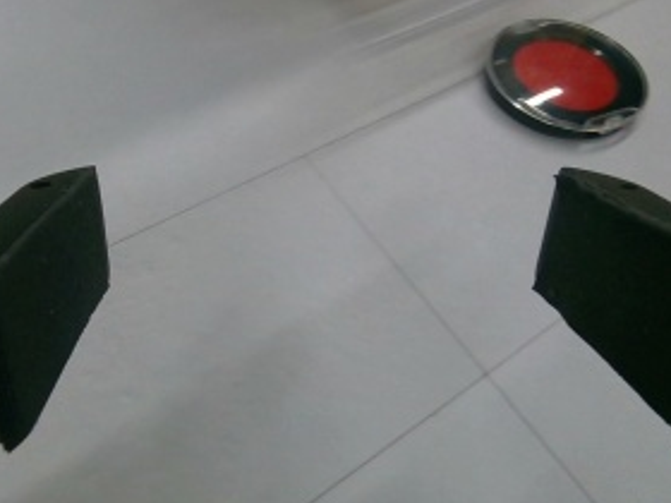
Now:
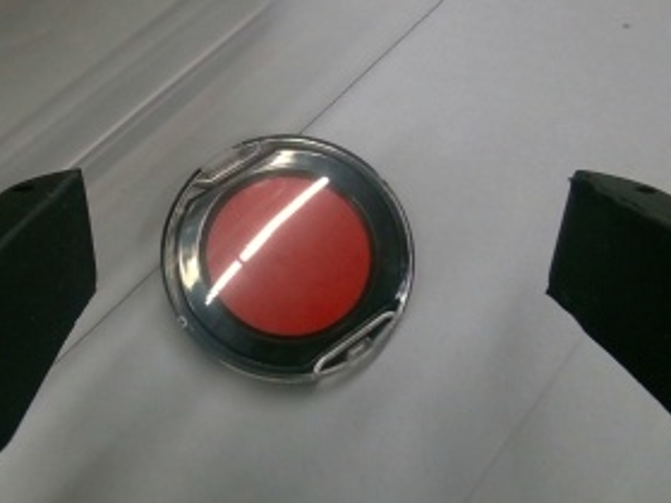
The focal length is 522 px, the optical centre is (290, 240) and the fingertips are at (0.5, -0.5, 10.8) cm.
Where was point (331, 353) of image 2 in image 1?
[597, 117]
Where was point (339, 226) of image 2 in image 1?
[594, 66]
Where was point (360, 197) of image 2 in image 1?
[608, 55]
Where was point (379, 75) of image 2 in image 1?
[612, 17]
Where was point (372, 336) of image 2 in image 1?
[623, 115]
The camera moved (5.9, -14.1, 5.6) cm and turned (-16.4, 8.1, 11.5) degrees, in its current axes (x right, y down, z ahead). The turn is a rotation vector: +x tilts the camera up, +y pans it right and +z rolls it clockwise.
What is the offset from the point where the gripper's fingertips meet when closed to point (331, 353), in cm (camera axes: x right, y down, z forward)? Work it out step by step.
In image 1: (597, 117)
Lens distortion: small
With the camera's turn undone = (597, 117) rotated by (16.4, -8.1, -11.5) degrees = (490, -99)
Disparity in y = -99 − 353 = -452 px
Pixels from centre = -99 − 240 = -339 px
Depth = (focal length × move down − pixels from centre × move ahead) / disparity = (522 × (-14.1) − (-339) × 5.6) / (-452) = (-7360.2 − (-1898.4)) / (-452) = -5461.8 / (-452) = 12.1 cm
Right of the camera = (x − centre x) × depth / focal length = (331 − 290) × 12.1 / 522 = 1.0 cm
Down from the camera = (y − centre y) × depth / focal length = (353 − 240) × 12.1 / 522 = 2.6 cm
Offset = (right, down, depth) − fingertips = (1.0, 2.6, 12.1) − (0.5, -0.5, 10.8) = (0.5, 3.1, 1.3) cm
Between the fingers? no
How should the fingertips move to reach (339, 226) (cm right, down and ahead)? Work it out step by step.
In image 1: (594, 66)
Lens distortion: small
With the camera's turn undone = (594, 66) rotated by (16.4, -8.1, -11.5) degrees = (484, -162)
Disparity in y = -162 − 226 = -388 px
Pixels from centre = -162 − 240 = -402 px
Depth = (focal length × move down − pixels from centre × move ahead) / disparity = (522 × (-14.1) − (-402) × 5.6) / (-388) = (-7360.2 − (-2251.2)) / (-388) = -5109 / (-388) = 13.2 cm
Right of the camera = (x − centre x) × depth / focal length = (339 − 290) × 13.2 / 522 = 1.2 cm
Down from the camera = (y − centre y) × depth / focal length = (226 − 240) × 13.2 / 522 = -0.4 cm
Offset = (right, down, depth) − fingertips = (1.2, -0.4, 13.2) − (0.5, -0.5, 10.8) = (0.7, 0.1, 2.4) cm
Between the fingers? no
